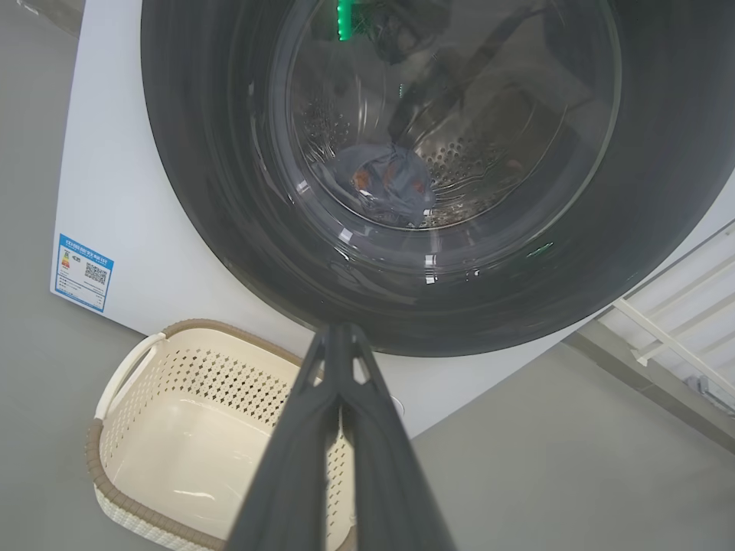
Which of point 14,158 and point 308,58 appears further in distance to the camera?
point 14,158

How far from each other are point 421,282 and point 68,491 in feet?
1.35

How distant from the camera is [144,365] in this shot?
0.37 meters

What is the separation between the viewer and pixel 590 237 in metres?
0.33

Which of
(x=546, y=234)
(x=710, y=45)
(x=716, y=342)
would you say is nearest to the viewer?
(x=710, y=45)

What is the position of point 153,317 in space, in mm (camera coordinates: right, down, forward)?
(-275, 55, 463)

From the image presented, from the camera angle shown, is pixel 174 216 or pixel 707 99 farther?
pixel 174 216

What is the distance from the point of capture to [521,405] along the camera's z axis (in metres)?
0.90

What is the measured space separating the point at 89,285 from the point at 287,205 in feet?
0.97

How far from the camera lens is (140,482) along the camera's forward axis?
15.59 inches

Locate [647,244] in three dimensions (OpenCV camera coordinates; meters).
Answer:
(0.235, -0.026, 0.315)

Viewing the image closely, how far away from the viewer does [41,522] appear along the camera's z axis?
1.054ft

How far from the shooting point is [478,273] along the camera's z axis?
14.81 inches

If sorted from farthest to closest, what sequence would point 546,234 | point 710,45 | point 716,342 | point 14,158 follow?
point 716,342
point 14,158
point 546,234
point 710,45

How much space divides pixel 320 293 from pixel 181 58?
0.740ft

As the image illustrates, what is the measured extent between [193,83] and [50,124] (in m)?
0.59

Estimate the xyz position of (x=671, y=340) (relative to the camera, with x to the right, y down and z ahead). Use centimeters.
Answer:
(100.7, 21.8, 124.8)

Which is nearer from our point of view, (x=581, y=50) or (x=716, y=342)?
(x=581, y=50)

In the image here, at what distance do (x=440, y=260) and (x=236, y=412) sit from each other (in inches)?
13.44

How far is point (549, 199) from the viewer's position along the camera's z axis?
13.53 inches

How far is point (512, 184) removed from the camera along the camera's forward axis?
0.36 meters

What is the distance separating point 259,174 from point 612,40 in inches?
11.14

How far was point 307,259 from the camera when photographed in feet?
1.16
